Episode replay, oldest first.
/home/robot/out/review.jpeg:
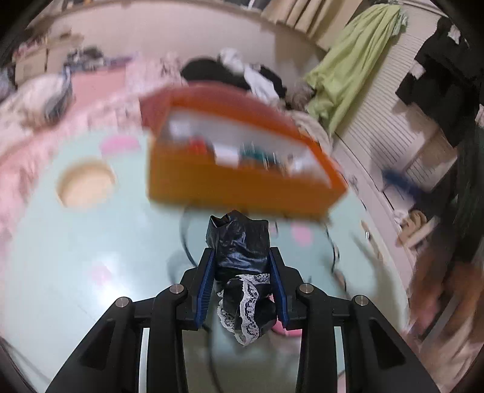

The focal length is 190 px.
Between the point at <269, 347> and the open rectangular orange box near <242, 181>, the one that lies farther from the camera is the open rectangular orange box near <242, 181>.
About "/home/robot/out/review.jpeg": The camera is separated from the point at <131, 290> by 4.6in.
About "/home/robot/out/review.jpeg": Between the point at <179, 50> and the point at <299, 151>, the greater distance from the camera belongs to the point at <179, 50>.
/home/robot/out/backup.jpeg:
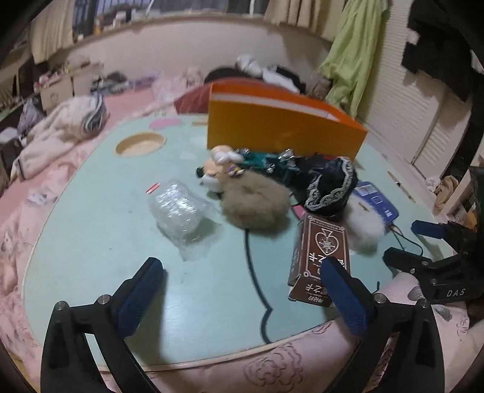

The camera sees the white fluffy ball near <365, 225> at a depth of 5.4in.
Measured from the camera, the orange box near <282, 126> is 8.7in away.
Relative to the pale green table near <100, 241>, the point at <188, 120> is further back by 7.4in.
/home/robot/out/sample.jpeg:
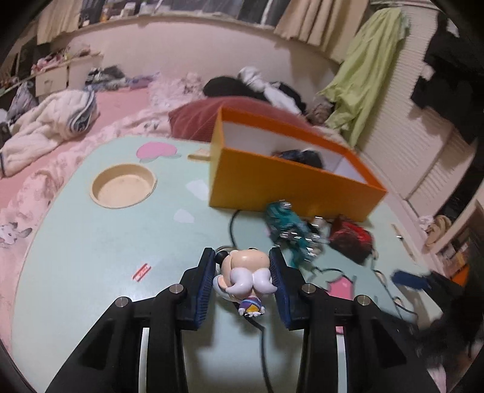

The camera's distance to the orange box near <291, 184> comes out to 7.1in.
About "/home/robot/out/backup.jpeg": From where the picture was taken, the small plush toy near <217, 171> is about 6.2in away.
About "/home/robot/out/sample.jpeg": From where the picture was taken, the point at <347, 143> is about 35.5in away.
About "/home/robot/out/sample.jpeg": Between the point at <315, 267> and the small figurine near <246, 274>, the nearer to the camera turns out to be the small figurine near <246, 274>.
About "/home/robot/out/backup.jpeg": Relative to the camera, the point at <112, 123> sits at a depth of 26.4in.
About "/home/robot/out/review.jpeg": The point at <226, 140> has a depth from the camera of 11.9in.
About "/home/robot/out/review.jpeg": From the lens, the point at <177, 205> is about 7.4in away.
